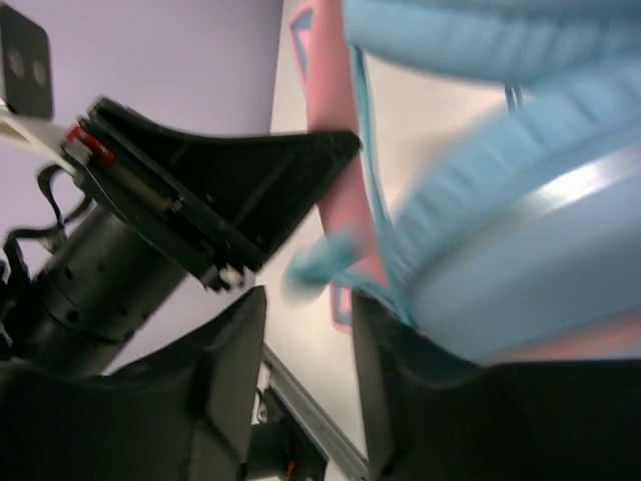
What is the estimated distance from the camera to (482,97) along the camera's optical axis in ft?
0.842

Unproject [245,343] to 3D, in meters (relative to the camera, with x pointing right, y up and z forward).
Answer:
(-0.021, -0.027, 0.107)

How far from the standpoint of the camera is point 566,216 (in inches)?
2.79

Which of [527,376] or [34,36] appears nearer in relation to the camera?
[527,376]

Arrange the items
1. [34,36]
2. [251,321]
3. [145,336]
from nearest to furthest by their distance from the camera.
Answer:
[251,321] < [34,36] < [145,336]

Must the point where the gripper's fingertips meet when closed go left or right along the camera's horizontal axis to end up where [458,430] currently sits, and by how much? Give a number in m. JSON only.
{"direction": "right", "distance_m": 0.020}

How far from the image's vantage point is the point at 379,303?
0.121 meters

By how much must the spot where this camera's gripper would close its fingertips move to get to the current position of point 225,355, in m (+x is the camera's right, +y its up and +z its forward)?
(-0.016, -0.005, -0.063)

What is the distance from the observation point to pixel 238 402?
9.8 centimetres

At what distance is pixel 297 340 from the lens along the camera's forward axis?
505mm

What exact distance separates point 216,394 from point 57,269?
0.145 meters

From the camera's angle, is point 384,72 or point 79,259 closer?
point 79,259

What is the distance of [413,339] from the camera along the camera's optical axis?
92mm

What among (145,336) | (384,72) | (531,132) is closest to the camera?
(531,132)

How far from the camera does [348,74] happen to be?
0.187 meters

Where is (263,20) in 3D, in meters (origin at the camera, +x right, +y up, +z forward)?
(-0.106, 0.402, 0.709)

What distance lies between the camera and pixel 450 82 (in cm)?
28.5

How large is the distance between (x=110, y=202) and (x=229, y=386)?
4.38 inches

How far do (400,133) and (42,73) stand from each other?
250mm

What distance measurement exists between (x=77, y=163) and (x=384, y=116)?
0.875 feet

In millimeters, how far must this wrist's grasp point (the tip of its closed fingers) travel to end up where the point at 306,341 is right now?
345

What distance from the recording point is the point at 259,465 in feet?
1.490

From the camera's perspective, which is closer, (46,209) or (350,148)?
(350,148)

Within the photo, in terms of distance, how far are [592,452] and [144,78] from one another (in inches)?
29.21

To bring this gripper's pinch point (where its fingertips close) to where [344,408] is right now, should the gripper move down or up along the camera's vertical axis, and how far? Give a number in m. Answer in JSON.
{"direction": "down", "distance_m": 0.143}

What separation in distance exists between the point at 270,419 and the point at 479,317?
1.711 feet

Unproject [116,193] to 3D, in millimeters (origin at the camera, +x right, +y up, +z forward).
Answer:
(-86, 21, 164)
